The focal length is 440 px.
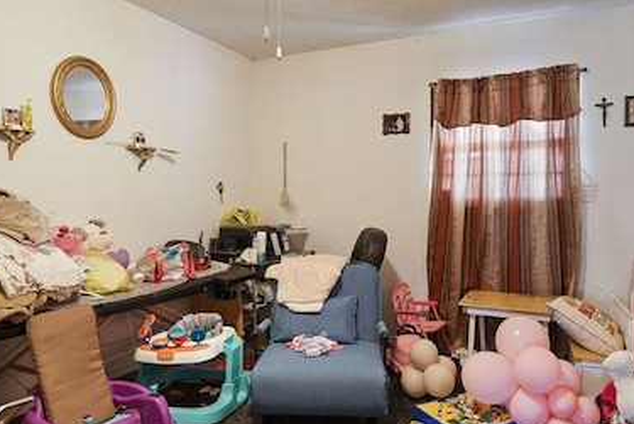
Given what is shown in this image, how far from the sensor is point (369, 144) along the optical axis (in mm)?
3936

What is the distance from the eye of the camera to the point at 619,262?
3034 mm

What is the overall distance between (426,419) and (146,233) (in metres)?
2.36

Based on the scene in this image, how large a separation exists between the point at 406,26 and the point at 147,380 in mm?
3154

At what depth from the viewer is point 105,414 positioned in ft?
7.14

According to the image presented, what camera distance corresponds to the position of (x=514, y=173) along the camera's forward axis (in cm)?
327

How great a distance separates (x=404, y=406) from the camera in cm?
273

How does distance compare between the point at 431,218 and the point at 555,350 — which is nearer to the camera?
the point at 555,350

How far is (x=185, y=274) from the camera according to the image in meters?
3.02

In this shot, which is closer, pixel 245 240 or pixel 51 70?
pixel 51 70

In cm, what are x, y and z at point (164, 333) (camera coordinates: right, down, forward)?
(-85, 69, 267)

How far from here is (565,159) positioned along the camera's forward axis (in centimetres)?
309

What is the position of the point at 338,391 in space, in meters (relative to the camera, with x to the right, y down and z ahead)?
(0.13, 0.92, 2.31)

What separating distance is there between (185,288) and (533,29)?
10.2ft

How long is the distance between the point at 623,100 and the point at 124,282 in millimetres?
3510

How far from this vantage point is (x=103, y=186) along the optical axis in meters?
3.15

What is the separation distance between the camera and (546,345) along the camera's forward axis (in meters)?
2.58

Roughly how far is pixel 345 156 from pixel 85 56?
2116mm

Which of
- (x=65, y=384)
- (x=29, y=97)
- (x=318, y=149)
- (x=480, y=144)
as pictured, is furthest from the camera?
(x=318, y=149)

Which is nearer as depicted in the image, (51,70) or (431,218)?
(51,70)

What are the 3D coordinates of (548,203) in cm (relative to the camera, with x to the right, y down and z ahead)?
(174, -7, 315)

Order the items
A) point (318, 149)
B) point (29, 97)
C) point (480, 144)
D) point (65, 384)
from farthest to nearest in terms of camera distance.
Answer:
point (318, 149) → point (480, 144) → point (29, 97) → point (65, 384)

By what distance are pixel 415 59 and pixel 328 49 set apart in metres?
0.85
